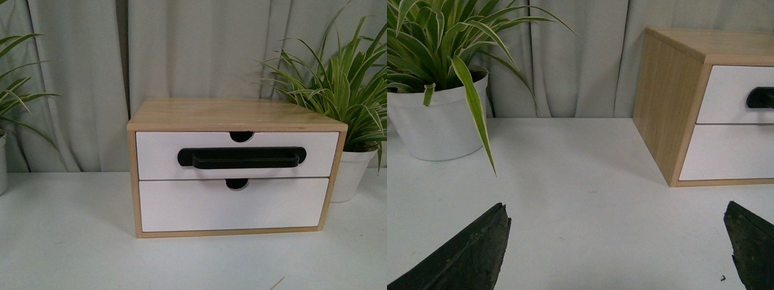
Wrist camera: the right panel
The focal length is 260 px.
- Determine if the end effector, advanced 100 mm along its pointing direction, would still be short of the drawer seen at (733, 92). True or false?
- True.
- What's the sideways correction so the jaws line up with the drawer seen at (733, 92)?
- 7.0 in right.
